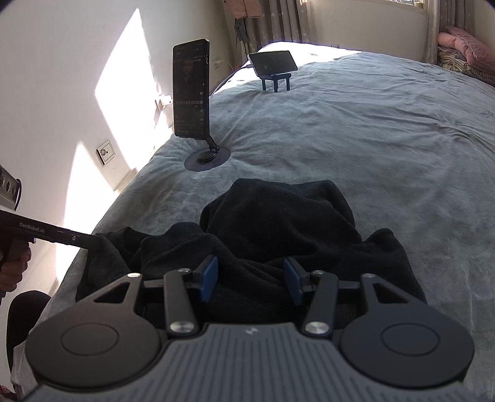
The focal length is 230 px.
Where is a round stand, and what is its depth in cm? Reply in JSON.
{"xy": [191, 164], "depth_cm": 40.1}
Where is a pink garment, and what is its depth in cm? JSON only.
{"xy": [241, 9], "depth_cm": 142.4}
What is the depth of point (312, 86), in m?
0.60
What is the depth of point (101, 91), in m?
0.79
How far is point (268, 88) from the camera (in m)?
0.61
